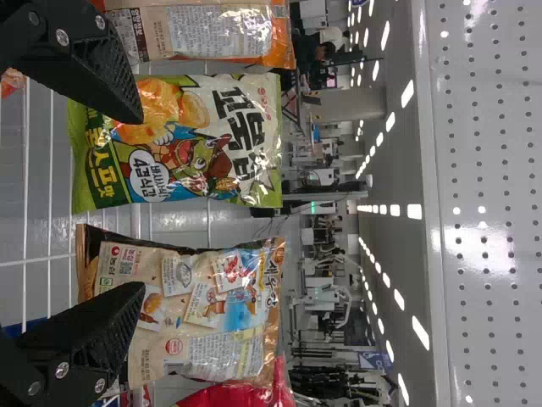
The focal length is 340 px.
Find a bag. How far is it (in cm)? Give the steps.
Pixel: (207, 139)
Edges: (73, 146), (279, 139)
Span in pixels = √((279 − 73)² + (146 − 139)²) = 206 px
Actual span ≈ 21.4 cm
Depth = focal length × actual span ÷ span in pixels = 340 × 21.4 ÷ 206 = 35.3 cm
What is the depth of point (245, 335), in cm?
33.5
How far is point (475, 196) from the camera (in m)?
0.348
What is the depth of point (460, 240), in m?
0.349
